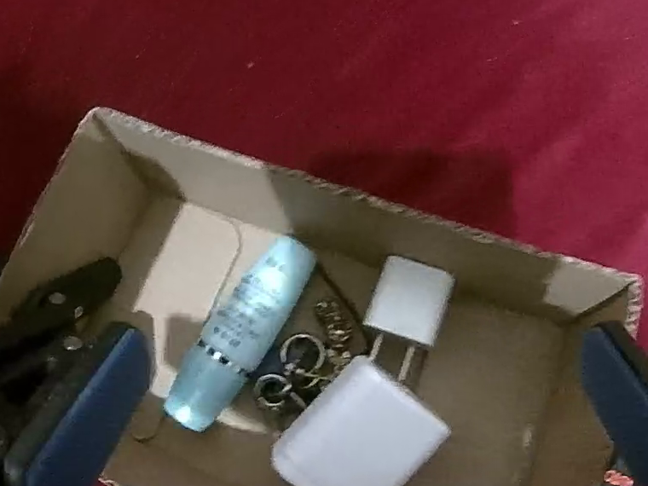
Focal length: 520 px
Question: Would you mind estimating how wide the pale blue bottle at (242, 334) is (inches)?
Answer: 1.1 in.

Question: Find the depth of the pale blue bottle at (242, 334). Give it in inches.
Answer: 7.5 in.

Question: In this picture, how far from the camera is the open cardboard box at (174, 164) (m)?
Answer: 0.203 m.

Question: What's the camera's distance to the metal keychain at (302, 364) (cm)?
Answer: 20.0 cm.

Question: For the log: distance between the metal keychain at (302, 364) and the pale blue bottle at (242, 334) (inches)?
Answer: 1.1 in.

